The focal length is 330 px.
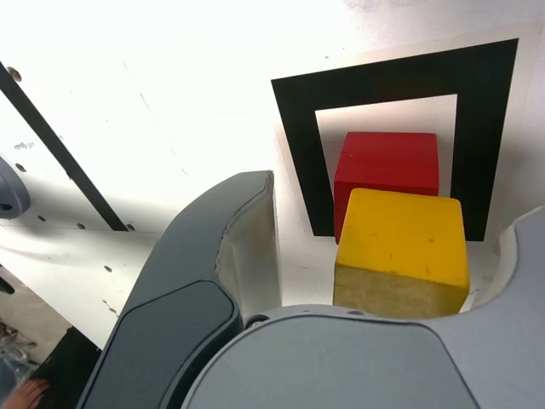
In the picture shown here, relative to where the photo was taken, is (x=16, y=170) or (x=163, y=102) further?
(x=16, y=170)

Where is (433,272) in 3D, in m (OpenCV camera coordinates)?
(0.051, 0.021, 0.103)

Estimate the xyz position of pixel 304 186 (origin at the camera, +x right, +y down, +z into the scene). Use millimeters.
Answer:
(20, -11, 196)

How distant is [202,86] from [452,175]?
13.4 cm

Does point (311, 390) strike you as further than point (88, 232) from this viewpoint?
No

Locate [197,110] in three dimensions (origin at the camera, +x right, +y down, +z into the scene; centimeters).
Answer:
(-4.0, -5.2, 18.3)

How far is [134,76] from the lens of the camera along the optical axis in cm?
18.1

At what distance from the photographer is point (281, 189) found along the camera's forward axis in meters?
0.203

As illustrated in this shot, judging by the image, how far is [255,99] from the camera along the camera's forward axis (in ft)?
0.551

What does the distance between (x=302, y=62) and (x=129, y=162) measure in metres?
0.143

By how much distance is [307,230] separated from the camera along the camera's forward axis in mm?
220

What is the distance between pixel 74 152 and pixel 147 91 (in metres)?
0.098

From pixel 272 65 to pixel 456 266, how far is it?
0.370 ft

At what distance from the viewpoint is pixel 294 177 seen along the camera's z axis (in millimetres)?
194

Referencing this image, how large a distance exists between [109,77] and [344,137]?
13.5 centimetres

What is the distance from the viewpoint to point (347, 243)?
115 mm

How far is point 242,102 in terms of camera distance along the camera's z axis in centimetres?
17.1

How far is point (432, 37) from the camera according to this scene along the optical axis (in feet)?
0.414

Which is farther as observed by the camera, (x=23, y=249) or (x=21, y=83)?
(x=23, y=249)

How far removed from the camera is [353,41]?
0.445 ft

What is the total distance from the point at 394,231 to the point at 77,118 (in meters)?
0.210

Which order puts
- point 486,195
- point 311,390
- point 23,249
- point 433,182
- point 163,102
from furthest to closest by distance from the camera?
point 23,249 → point 163,102 → point 486,195 → point 433,182 → point 311,390

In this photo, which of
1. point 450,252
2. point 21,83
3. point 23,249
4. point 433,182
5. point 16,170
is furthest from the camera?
point 23,249
